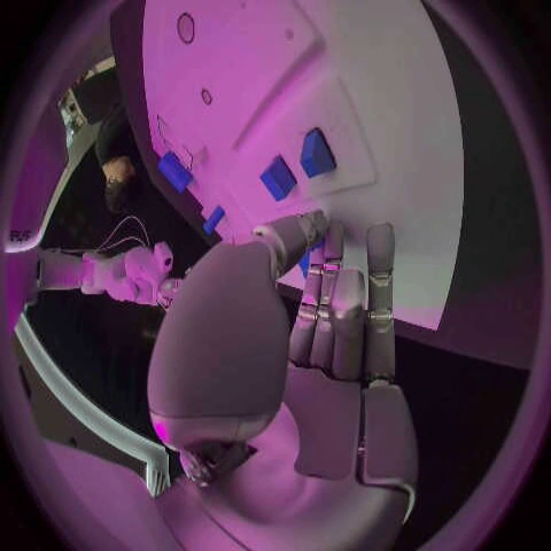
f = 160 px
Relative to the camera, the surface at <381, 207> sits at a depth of 3.5 inches.
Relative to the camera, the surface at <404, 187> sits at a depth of 2.7 inches.
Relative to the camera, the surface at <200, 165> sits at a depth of 7.5 inches.
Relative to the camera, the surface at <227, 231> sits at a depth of 11.8 inches.
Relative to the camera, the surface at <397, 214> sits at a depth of 3.3 inches.
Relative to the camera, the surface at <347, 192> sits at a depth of 3.9 inches.
